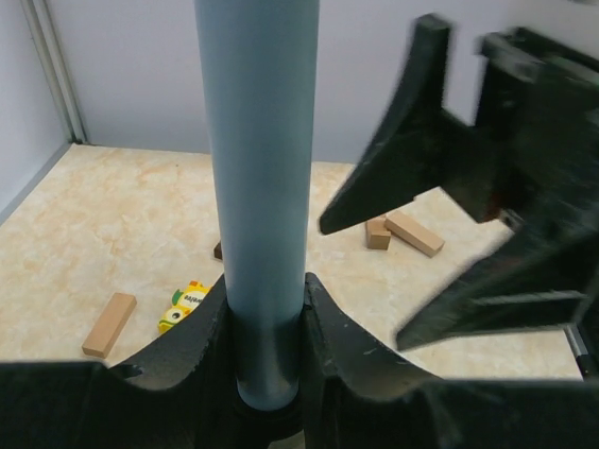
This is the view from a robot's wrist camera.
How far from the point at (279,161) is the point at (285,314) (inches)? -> 1.6 in
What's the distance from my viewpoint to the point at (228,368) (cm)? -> 10.8 cm
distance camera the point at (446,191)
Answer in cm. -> 27.4 cm
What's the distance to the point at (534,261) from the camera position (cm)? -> 17.8 cm
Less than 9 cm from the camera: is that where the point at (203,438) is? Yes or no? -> Yes
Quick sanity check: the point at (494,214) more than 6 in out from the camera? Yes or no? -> Yes
